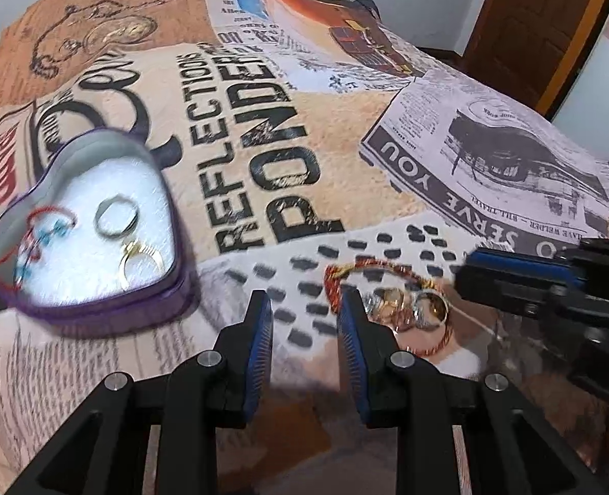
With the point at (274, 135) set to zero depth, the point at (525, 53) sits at 1.028 metres.
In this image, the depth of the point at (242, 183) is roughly 0.169 metres.
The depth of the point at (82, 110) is 0.162 metres.
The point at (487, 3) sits 1.254 metres from the camera.
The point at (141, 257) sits 0.113 metres from the camera.
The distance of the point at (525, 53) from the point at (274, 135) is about 1.946 metres.
